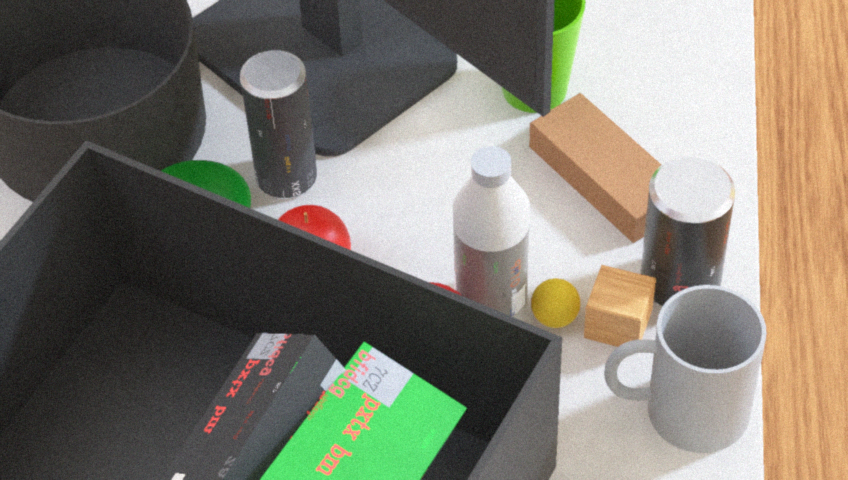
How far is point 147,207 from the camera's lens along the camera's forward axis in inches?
56.42

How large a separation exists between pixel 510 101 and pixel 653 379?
0.346 m

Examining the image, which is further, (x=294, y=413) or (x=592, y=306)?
(x=592, y=306)

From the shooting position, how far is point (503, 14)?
1.417 metres

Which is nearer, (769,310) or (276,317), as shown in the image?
(276,317)

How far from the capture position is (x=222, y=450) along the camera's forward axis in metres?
1.220

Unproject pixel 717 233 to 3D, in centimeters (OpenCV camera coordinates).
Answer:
(22.5, -0.5, 143.6)

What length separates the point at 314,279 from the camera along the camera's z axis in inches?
54.63

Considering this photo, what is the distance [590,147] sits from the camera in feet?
5.179

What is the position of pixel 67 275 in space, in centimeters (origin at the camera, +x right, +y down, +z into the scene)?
(-27.8, 2.8, 145.6)

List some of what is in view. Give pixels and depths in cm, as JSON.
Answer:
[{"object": "box", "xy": [597, 161], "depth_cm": 156.9}, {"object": "bottle", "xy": [492, 235], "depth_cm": 140.7}]

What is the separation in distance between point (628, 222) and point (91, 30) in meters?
0.523

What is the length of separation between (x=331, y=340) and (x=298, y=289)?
0.056 m

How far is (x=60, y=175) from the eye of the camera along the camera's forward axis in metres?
1.396

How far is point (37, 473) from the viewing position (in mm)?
1430

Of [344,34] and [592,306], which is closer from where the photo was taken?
[592,306]

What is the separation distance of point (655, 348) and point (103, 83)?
0.592 meters

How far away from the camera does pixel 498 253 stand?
1424mm
